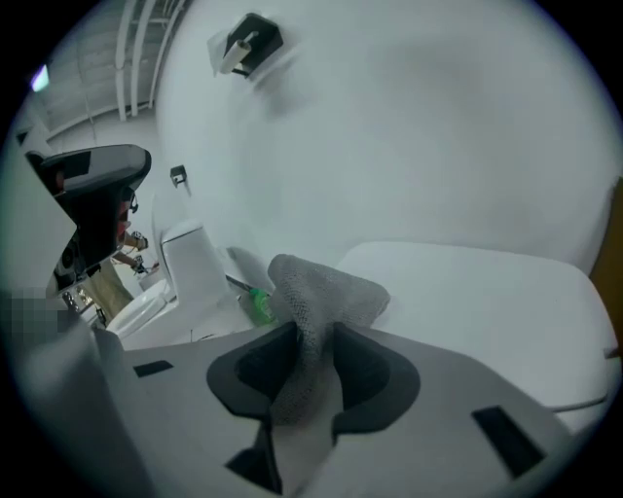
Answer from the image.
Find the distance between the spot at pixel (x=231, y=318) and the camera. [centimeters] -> 66.0 centimeters.
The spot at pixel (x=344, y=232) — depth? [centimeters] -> 38.0 centimeters.
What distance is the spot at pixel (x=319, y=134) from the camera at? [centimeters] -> 28.3 centimeters.
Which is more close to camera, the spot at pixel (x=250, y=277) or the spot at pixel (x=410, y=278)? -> The spot at pixel (x=410, y=278).
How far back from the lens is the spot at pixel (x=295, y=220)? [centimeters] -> 46.1 centimeters.
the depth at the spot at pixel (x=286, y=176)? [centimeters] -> 39.8 centimeters.
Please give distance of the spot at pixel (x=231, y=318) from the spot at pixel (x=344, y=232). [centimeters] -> 70.2 centimeters.
